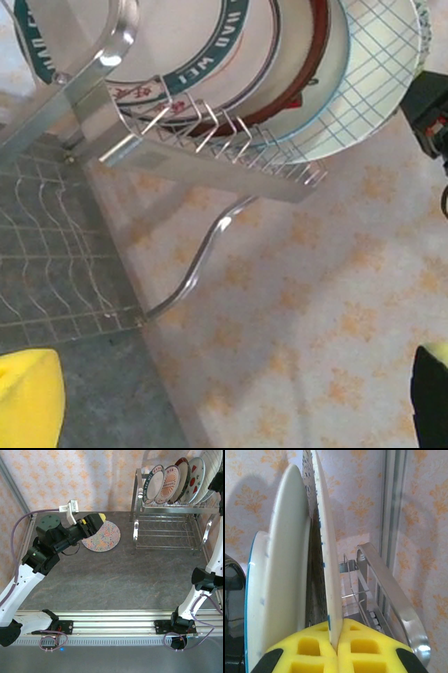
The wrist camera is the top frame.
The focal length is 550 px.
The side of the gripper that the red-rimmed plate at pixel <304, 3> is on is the right.
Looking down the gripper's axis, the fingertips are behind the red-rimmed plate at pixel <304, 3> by 0.43 metres.
